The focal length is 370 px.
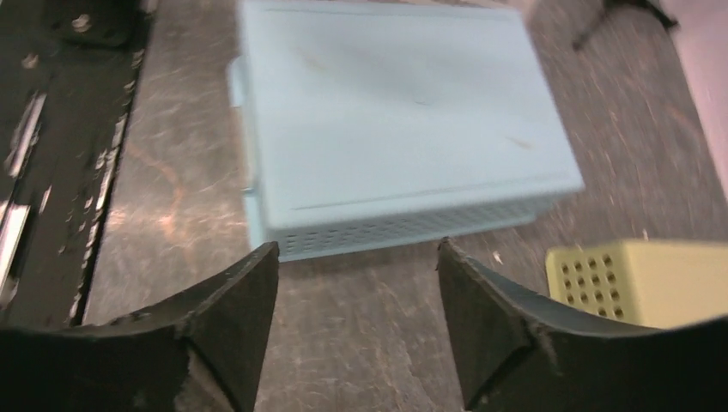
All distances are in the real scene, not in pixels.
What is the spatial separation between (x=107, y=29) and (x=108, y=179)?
0.146 meters

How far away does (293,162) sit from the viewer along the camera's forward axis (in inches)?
10.16

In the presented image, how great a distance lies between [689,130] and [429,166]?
18.21 inches

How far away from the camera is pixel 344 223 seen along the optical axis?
26.1cm

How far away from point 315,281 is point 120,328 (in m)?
0.255

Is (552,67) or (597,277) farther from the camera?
(552,67)

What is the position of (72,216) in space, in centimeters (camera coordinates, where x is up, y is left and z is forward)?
(-0.7, 22.6, 28.7)

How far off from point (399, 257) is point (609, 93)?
384mm

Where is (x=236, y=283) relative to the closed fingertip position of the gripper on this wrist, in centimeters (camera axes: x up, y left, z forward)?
(-0.4, 3.2, -5.1)

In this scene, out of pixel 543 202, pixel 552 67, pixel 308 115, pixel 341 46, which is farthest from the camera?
pixel 552 67

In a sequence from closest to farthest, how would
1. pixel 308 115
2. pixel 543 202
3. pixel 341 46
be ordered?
pixel 308 115
pixel 341 46
pixel 543 202

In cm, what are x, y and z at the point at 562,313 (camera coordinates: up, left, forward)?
(-2.2, -4.2, 7.8)

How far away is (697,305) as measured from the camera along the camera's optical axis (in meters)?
0.306

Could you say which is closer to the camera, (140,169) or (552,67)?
(140,169)

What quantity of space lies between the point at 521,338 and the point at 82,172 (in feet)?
1.140

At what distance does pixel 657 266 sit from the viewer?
0.310 meters

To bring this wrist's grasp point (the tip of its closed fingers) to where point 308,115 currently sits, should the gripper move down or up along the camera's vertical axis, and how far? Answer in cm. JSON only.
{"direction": "up", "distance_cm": 8.4}

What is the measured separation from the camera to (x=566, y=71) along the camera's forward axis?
18.97 inches

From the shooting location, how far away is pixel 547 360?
0.062 m

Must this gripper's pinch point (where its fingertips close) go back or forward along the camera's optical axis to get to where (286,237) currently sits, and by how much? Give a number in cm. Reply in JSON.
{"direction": "forward", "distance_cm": 11.0}

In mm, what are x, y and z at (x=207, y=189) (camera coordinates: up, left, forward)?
(16, 134, 320)

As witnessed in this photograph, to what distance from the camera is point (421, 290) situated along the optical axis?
0.338m

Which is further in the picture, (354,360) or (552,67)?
(552,67)

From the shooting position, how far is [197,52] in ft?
1.179

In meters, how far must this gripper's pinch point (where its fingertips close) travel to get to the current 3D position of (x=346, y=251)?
0.182

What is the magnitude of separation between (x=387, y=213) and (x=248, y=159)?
0.123 metres

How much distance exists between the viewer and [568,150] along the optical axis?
321 millimetres
